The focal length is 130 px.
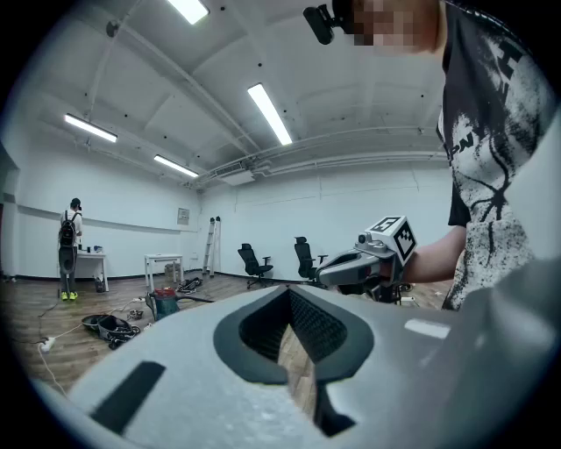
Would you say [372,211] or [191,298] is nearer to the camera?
[191,298]

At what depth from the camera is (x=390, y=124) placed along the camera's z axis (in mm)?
2121

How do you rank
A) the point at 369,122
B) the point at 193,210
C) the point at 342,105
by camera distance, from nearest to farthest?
the point at 342,105
the point at 369,122
the point at 193,210

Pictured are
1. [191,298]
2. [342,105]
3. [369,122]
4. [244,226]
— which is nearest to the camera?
[191,298]

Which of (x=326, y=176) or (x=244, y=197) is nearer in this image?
(x=326, y=176)

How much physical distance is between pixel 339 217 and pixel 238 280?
304.1 cm

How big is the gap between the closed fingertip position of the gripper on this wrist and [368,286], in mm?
182

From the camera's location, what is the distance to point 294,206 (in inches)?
128.73

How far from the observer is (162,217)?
124.14 inches

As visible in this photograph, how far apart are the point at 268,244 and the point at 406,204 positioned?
3.433m

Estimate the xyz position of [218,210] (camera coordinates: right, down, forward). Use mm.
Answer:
(-2193, -390, 4126)

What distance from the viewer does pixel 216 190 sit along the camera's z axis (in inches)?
169.46

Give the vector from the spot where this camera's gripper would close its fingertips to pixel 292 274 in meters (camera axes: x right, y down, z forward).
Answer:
(0.171, 1.189, 2.968)

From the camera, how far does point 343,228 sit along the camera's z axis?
2809 millimetres

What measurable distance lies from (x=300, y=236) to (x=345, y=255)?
2.904m

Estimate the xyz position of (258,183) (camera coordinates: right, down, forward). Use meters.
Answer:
(-0.776, -1.132, 3.726)

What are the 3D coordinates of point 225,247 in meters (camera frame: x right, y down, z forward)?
(-1.823, 0.775, 3.856)

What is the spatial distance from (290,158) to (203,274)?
4290 mm

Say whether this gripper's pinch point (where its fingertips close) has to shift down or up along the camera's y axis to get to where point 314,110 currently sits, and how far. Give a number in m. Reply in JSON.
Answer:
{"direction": "up", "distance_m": 2.308}

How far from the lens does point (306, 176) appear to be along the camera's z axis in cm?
326.3

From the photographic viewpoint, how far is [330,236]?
2878 millimetres

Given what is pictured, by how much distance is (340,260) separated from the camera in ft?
0.781

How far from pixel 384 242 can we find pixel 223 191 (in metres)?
4.699

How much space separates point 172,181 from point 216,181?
149.3 cm

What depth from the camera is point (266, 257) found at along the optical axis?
3.262 meters

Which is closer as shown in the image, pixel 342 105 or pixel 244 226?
pixel 342 105

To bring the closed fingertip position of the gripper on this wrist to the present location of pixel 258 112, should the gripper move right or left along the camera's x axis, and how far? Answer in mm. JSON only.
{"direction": "left", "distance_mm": 523}
